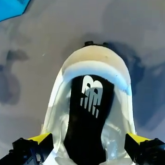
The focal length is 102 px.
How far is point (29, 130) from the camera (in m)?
0.206
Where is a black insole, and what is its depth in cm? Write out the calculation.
Location: (85, 119)
Opposite edges: (68, 119), (104, 124)
Size in the image = √((104 - 68)² + (124 - 119)²) = 36 px
Physical size ≈ 5.2 cm
Depth = focal length · physical size / size in the image = 102 · 5.2 / 36 = 14.7 cm
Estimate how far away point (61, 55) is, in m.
0.166
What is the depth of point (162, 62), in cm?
16.4
